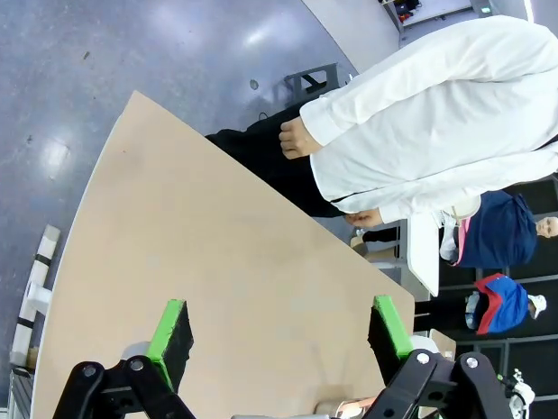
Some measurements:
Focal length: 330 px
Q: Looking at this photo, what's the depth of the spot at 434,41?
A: 48.6 centimeters
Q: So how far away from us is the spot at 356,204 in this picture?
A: 78.3 centimeters
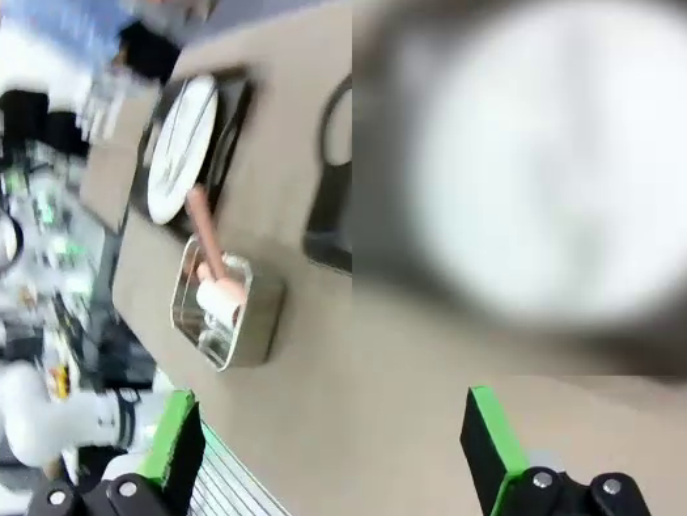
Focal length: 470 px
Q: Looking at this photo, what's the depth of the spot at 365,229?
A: 45.2 centimeters
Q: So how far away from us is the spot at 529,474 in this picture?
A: 9.2 centimeters
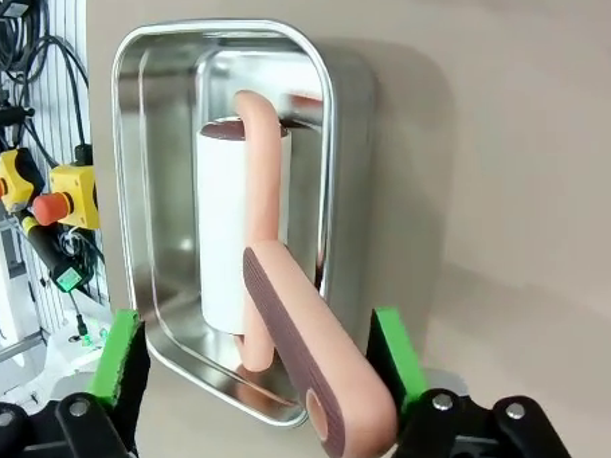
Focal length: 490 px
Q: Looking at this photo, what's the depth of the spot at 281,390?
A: 24.4 centimeters
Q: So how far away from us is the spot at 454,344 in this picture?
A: 22.2 centimeters
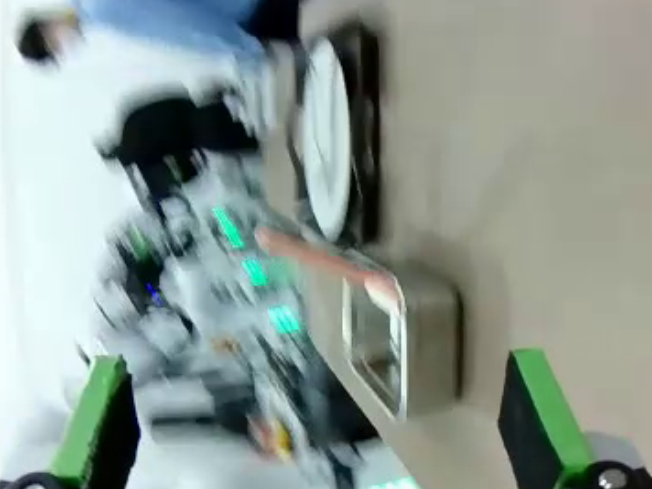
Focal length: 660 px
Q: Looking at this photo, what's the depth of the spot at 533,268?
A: 43.6 centimeters
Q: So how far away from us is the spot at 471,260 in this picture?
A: 53.0 centimeters
